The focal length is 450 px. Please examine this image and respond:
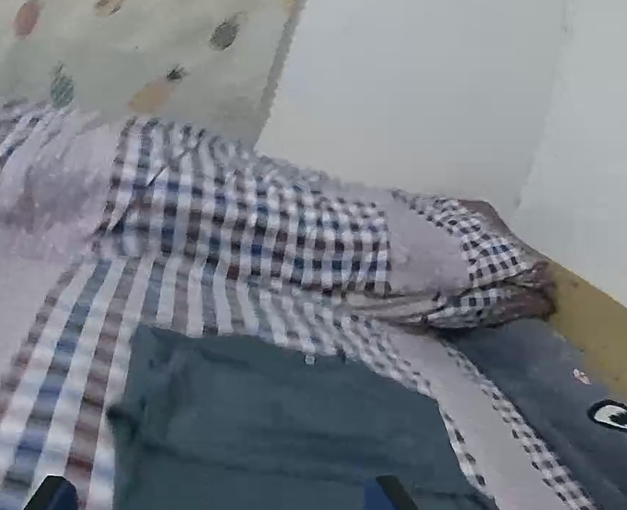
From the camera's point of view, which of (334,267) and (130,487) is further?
(334,267)

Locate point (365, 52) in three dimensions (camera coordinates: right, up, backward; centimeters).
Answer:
(19.6, 67.3, -135.8)

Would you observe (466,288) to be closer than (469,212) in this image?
Yes

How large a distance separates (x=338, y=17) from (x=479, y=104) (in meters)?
0.595

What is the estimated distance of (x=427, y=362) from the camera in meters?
0.989

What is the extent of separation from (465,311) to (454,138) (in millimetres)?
705

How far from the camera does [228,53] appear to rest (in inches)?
48.81

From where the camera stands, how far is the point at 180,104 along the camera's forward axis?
124.4cm

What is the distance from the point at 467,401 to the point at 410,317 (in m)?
0.280

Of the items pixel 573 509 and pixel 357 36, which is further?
pixel 357 36

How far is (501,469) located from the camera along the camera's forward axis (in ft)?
2.188

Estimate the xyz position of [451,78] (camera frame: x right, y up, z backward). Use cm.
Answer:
(51.5, 65.0, -146.6)

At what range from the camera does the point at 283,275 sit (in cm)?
96.0

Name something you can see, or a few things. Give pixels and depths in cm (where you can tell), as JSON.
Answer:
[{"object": "dark blue pillow", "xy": [617, 434]}, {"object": "bunched checked quilt", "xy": [226, 216], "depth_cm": 88.3}]

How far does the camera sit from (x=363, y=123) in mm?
1431

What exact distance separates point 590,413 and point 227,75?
1.312 metres

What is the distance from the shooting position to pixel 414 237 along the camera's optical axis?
1.102 meters

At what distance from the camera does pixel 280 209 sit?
0.951m
